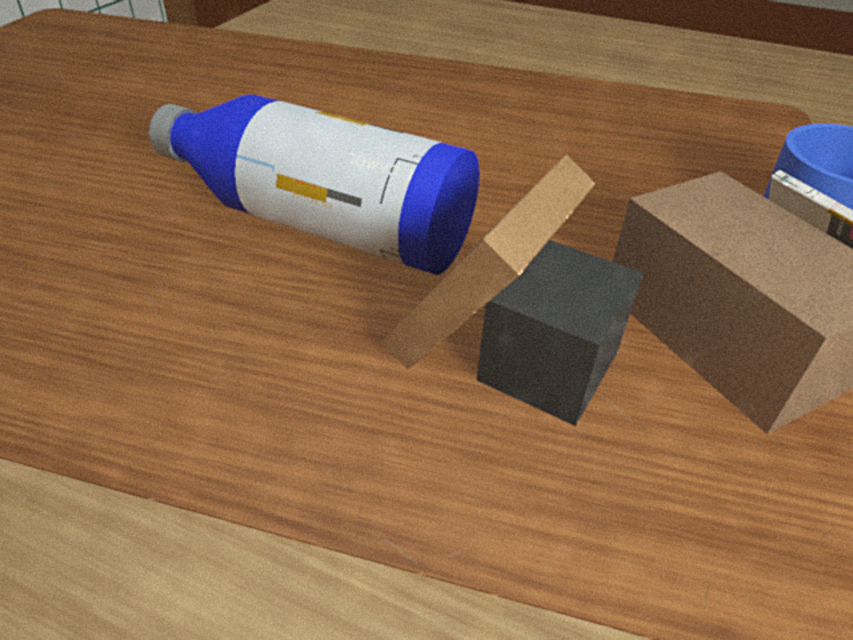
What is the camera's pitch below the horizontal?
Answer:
about 42°
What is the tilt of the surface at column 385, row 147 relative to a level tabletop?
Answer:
about 13°
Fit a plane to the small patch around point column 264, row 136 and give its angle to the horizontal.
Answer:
about 36°
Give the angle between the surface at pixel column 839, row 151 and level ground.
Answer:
about 88°
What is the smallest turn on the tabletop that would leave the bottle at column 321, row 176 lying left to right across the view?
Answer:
about 26°
